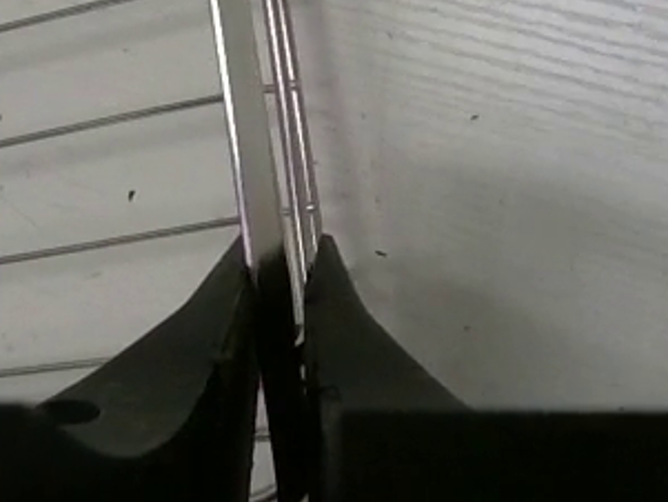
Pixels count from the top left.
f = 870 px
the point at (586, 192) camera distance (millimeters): 216
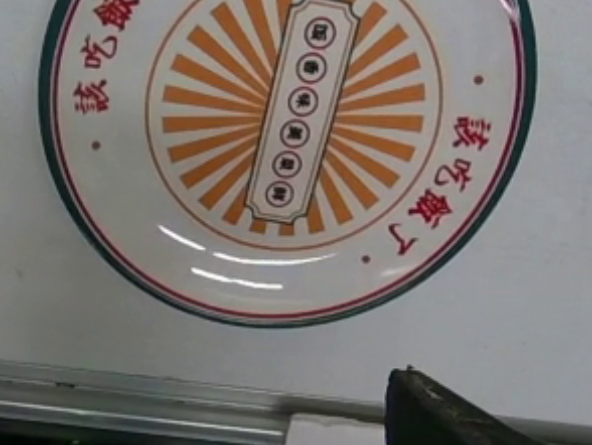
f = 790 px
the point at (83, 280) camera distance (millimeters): 339
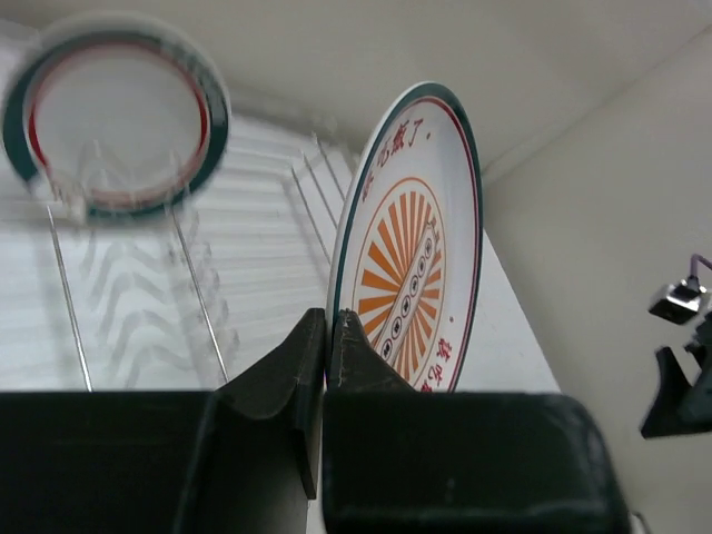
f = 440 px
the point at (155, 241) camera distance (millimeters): 449
